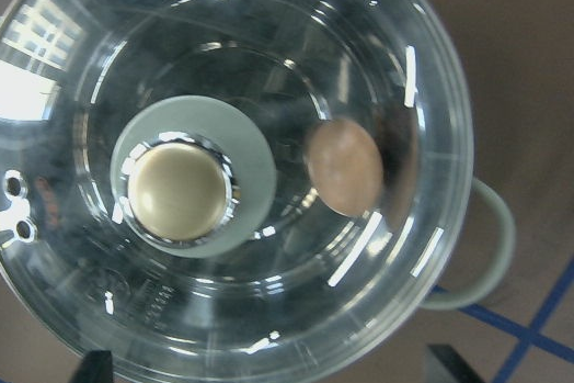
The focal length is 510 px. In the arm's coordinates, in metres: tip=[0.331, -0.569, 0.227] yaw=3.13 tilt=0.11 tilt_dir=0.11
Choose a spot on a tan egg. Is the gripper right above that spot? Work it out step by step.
Tan egg: at (344, 159)
Spot straight below the gripper: (275, 232)
Gap right in the picture ≈ 0.040 m
Gap up in the picture ≈ 0.050 m
Picture right, in the arm's axes = (cos(yaw), sin(yaw)) = (cos(3.13), sin(3.13)) = (-1.000, 0.012)
Picture up, in the arm's axes = (-sin(yaw), cos(yaw)) = (-0.012, -1.000)
Move = gap right × picture right + gap up × picture up = 0.040 × (-1.000, 0.012) + 0.050 × (-0.012, -1.000) = (-0.041, -0.050) m
Target = tip + move = (0.331, -0.569) + (-0.041, -0.050) = (0.290, -0.619) m
Distance to move = √((-0.041)² + (-0.050)²) = 0.065 m
Lined up (within 0.02 m)? 0.065 ≥ 0.02, so no
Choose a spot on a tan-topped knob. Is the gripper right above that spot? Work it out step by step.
Tan-topped knob: at (178, 182)
Spot straight below the gripper: (275, 232)
Gap right in the picture ≈ -0.033 m
Gap up in the picture ≈ 0.052 m
Picture right, in the arm's axes = (cos(yaw), sin(yaw)) = (cos(3.13), sin(3.13)) = (-1.000, 0.012)
Picture up, in the arm's axes = (-sin(yaw), cos(yaw)) = (-0.012, -1.000)
Move = gap right × picture right + gap up × picture up = -0.033 × (-1.000, 0.012) + 0.052 × (-0.012, -1.000) = (0.032, -0.052) m
Target = tip + move = (0.331, -0.569) + (0.032, -0.052) = (0.363, -0.621) m
Distance to move = √(0.032² + (-0.052)²) = 0.061 m
Lined up (within 0.02 m)? 0.061 ≥ 0.02, so no
